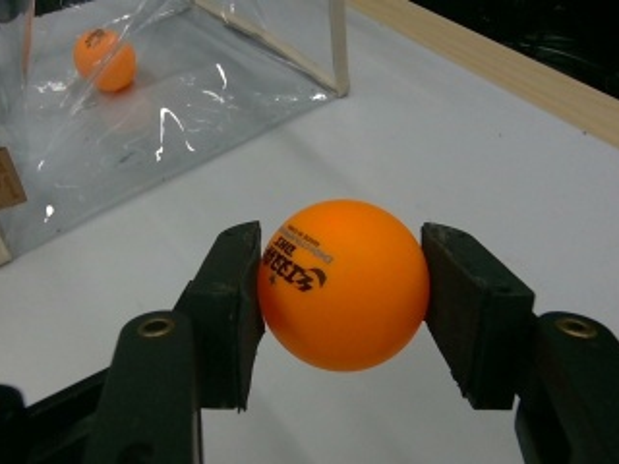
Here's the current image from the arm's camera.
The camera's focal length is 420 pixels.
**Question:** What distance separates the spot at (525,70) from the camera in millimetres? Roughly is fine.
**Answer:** 377 millimetres

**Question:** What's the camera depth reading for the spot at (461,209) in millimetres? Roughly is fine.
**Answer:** 243 millimetres

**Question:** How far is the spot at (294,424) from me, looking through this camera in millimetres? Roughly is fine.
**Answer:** 168 millimetres

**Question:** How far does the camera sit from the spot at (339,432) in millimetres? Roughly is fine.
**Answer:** 167 millimetres

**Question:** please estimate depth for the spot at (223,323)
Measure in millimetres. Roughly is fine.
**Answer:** 73 millimetres

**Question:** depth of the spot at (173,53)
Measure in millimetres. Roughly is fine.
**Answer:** 352 millimetres

